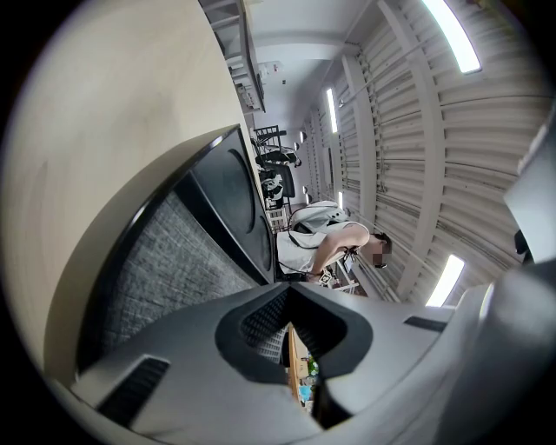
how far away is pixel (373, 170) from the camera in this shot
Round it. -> roughly 2.50 m
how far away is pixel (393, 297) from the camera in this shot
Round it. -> roughly 1.85 m
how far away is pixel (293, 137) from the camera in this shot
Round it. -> roughly 4.70 m
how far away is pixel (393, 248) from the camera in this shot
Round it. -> roughly 2.30 m
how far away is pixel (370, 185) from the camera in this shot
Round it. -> roughly 2.63 m
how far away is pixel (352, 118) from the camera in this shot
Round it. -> roughly 2.78 m
